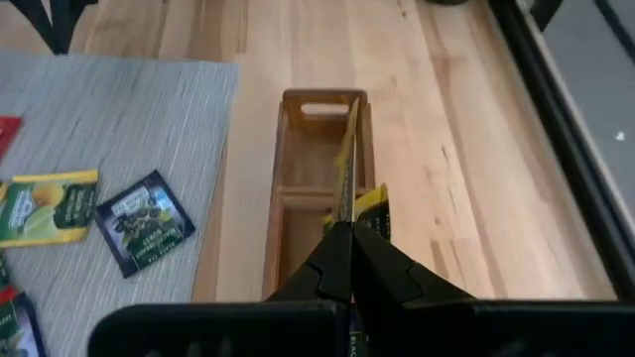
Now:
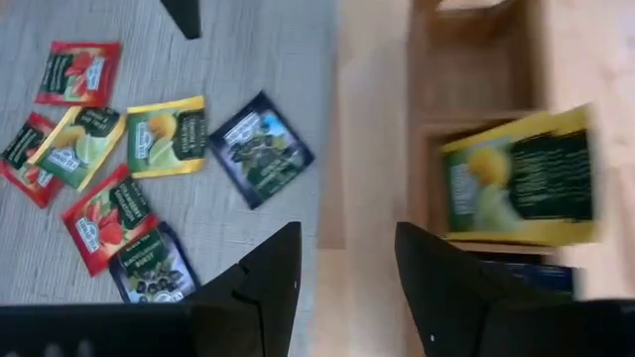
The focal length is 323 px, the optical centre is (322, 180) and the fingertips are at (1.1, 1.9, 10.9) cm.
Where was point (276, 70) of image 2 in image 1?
[172, 154]
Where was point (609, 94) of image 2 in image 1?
[430, 185]
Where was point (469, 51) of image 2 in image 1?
[330, 144]
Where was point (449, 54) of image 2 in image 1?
[315, 146]
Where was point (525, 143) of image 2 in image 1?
[366, 212]
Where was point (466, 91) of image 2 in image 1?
[326, 174]
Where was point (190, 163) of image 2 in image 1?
[69, 232]
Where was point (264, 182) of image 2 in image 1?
[143, 251]
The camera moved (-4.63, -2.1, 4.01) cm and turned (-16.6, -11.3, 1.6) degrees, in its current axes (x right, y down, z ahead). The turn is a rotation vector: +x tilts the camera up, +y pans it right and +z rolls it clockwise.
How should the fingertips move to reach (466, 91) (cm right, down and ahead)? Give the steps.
Match in image 1: (326, 174)
Lens distortion: small
Without the rotation = (326, 174) rotated by (16.6, 11.3, -1.6) degrees = (391, 74)
Shift in x = 391 - 466 = -75 px
Pixels from centre = 391 - 322 = 69 px
Depth = (focal length * move right - pixels from centre * move ahead) / shift = (323 * (-4.63) - 69 * 4.01) / (-75) = (-1495.49 - 276.69) / (-75) = -1772.18 / (-75) = 23.6 cm
Right of the camera ~ 10.7 cm
Down from the camera ~ -6.6 cm
From the fingertips = (right, down, depth) - fingertips = (10.7, -6.6, 23.6) - (1.1, 1.9, 10.9) = (9.6, -8.5, 12.7) cm
Between the fingers? no
